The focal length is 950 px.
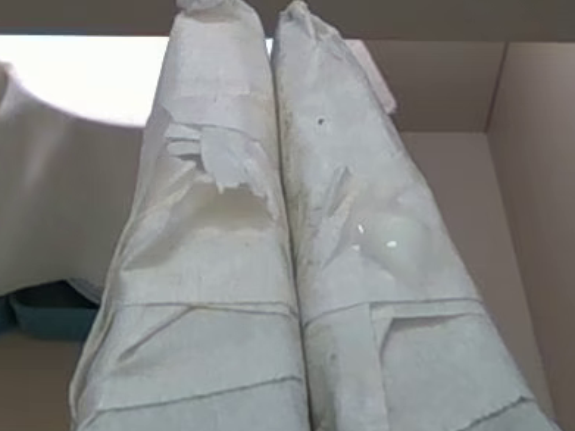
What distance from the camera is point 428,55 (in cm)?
91.9

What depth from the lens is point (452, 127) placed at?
0.989 m

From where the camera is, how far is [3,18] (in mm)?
431

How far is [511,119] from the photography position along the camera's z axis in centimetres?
88.7

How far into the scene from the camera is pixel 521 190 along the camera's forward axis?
858 millimetres
